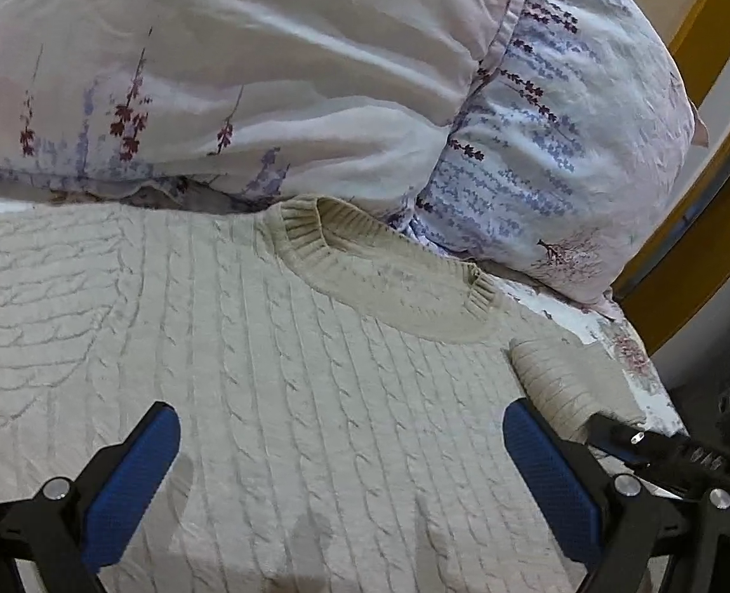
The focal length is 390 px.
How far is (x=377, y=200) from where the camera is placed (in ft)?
0.860

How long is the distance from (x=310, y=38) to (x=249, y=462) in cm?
20.5

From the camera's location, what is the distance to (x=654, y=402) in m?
0.450

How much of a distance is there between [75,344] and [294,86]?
0.171 m

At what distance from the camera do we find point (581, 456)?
2.98 inches

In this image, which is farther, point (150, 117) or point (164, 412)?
point (150, 117)

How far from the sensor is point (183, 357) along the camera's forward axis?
0.155 metres

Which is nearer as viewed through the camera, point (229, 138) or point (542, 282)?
point (229, 138)

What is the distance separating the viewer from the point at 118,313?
0.149 meters

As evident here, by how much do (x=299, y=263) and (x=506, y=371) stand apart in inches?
6.80

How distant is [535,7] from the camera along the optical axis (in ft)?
0.844

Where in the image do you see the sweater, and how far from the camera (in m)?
[281, 390], 0.172 m

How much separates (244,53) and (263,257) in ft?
0.388

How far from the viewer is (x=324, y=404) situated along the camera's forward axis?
17.9 centimetres

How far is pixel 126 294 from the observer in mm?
158

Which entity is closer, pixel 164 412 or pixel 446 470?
pixel 164 412

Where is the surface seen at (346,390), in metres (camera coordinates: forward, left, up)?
(0.192, 0.009, -0.047)

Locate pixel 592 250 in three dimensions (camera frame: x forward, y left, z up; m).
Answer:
(0.414, -0.276, 0.055)
